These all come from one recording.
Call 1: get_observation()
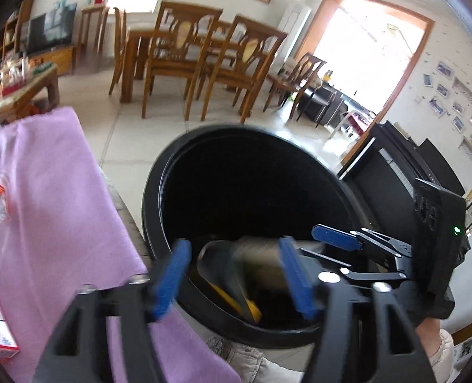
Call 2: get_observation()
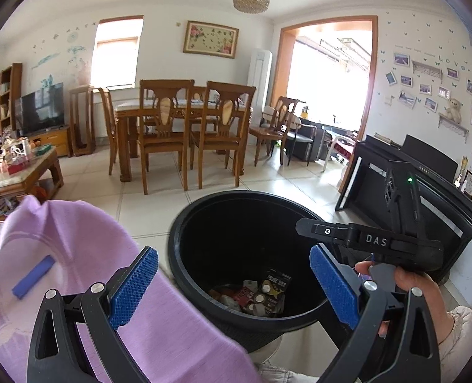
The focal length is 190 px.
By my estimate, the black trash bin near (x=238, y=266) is 44 cm from the camera.
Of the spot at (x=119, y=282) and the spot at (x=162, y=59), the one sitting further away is the spot at (x=162, y=59).
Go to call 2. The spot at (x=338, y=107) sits 377 cm from the camera.
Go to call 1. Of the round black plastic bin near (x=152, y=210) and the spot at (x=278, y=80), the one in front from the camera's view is the round black plastic bin near (x=152, y=210).
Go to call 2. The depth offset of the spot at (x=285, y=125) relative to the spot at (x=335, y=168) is -54 cm.
